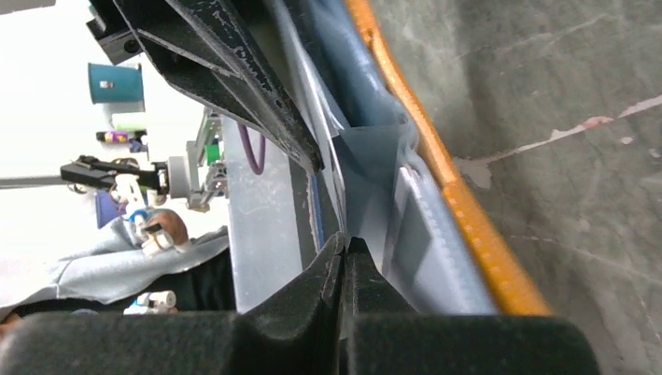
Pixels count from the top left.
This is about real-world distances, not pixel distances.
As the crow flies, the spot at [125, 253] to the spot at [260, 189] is sixty-four centimetres.
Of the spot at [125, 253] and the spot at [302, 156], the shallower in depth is the spot at [302, 156].
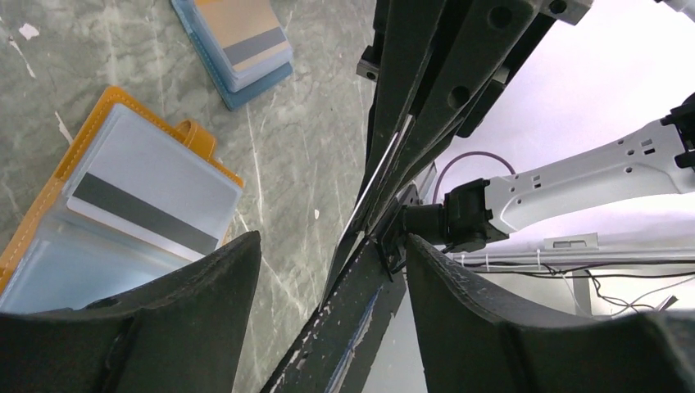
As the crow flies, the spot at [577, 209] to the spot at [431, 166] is forty centimetres.
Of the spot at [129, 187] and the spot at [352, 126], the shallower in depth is the spot at [129, 187].
